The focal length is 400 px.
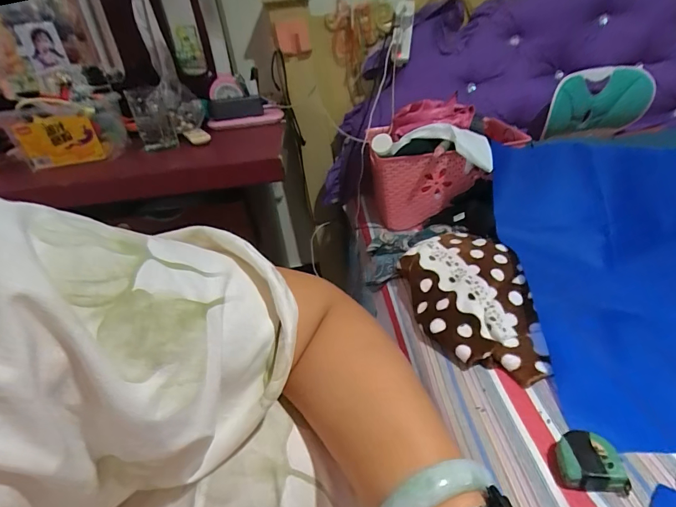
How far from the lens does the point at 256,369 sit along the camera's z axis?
8.84 inches

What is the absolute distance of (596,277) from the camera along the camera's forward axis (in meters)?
0.724

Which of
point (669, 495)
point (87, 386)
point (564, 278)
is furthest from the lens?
point (564, 278)

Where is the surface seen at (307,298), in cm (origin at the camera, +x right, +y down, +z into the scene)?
(-2.0, 3.0, 26.9)

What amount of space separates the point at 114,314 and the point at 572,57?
4.758 feet

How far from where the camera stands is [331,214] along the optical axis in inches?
53.24

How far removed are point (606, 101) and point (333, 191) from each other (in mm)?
890

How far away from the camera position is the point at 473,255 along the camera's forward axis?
778 mm

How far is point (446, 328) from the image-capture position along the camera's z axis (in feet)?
2.177

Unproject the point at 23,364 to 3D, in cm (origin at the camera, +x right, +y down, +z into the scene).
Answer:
(-10.9, 3.9, 14.8)

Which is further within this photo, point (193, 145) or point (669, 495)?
point (193, 145)

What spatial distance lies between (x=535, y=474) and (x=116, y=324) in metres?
0.509

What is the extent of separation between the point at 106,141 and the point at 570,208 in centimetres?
102.1

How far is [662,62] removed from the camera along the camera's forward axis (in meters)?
1.202

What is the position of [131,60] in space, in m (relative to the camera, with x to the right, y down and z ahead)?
(-0.558, -0.527, 1.136)

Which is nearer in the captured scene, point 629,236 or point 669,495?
point 669,495

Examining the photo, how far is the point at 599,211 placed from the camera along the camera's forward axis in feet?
2.742

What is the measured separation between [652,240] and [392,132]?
690 millimetres

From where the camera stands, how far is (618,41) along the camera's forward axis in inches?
46.43

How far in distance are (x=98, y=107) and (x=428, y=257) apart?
0.769 meters

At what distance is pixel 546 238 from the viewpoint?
82.5 centimetres

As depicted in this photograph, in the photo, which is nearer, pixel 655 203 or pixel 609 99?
pixel 655 203

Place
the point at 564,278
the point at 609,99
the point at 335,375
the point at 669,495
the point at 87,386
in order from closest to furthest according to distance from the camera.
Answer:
the point at 87,386, the point at 335,375, the point at 669,495, the point at 564,278, the point at 609,99
